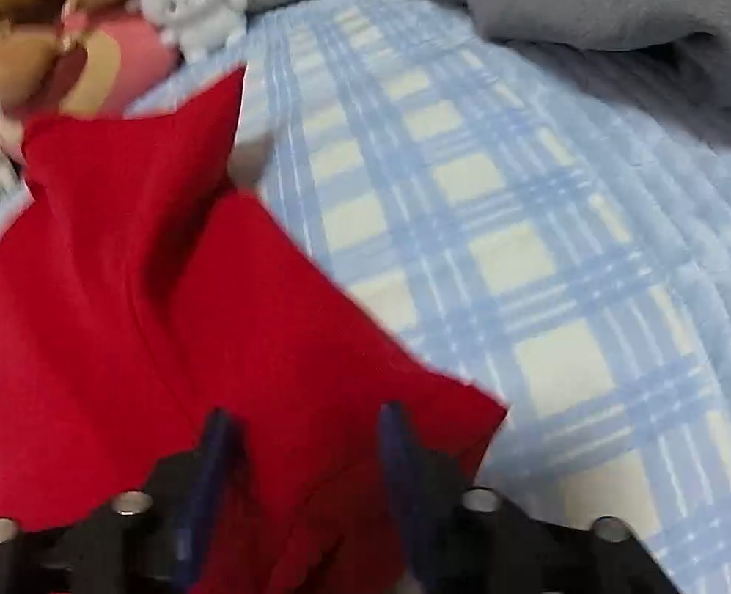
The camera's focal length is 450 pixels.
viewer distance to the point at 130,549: 0.059 m.
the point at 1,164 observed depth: 0.509 m.
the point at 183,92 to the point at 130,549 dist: 0.495 m.
